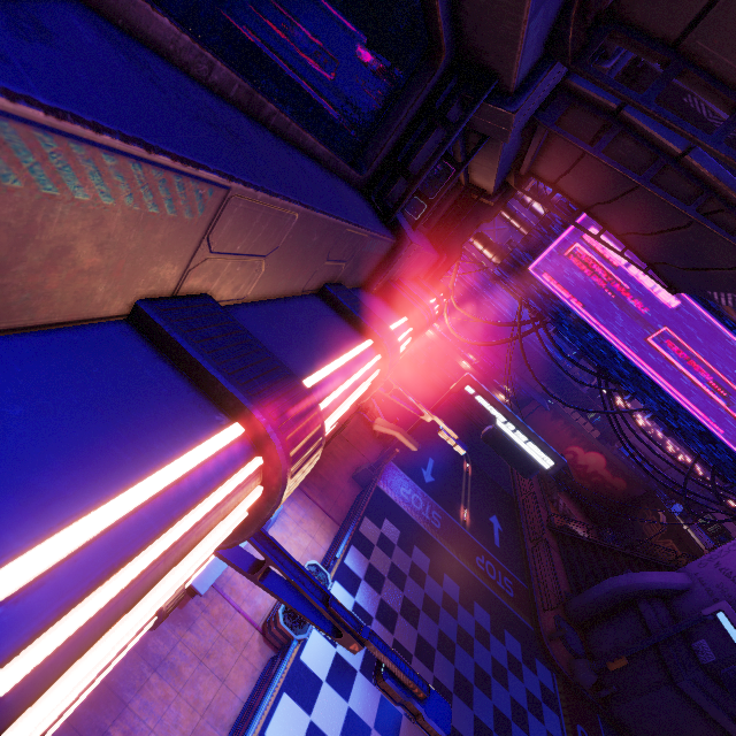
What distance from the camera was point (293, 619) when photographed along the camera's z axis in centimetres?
991

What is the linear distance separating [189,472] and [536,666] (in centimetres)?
2137

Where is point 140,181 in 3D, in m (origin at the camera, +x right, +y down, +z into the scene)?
(-0.65, -0.54, 1.06)

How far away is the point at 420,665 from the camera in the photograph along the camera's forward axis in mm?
12547

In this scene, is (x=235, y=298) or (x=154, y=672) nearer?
(x=235, y=298)

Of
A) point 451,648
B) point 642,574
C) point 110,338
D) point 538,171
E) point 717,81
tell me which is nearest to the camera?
point 110,338

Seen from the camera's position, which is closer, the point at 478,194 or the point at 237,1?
the point at 237,1

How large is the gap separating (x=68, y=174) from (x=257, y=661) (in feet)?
38.7

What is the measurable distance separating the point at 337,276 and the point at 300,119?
1.18 m

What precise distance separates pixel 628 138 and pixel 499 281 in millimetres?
12070

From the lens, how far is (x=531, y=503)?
97.4 feet

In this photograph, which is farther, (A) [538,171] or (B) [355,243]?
(A) [538,171]

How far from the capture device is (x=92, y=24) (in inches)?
42.9

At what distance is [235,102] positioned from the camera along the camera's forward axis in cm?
179

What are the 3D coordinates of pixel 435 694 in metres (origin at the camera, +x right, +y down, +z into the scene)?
(0.57, 2.75, 3.11)

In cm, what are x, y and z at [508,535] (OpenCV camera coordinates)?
(901, 1071, 2355)

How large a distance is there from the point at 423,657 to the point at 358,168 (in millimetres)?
15365

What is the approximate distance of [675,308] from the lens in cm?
1240

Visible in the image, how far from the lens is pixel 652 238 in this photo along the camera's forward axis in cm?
644

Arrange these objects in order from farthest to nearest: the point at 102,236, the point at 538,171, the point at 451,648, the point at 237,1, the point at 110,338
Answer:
the point at 451,648
the point at 538,171
the point at 237,1
the point at 110,338
the point at 102,236

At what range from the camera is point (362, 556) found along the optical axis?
47.4 feet

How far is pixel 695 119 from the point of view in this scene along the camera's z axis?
8.09 metres

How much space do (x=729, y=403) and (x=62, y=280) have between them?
711 inches
